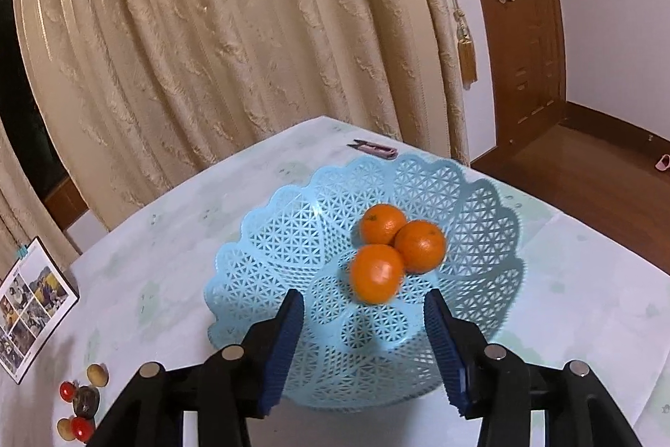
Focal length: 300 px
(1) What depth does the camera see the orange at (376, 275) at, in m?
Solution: Around 0.191 m
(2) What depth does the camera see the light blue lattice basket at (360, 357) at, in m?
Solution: Around 0.175 m
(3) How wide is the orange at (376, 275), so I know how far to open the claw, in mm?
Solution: Around 37 mm
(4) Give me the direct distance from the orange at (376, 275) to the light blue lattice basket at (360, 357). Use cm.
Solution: Around 5.5 cm
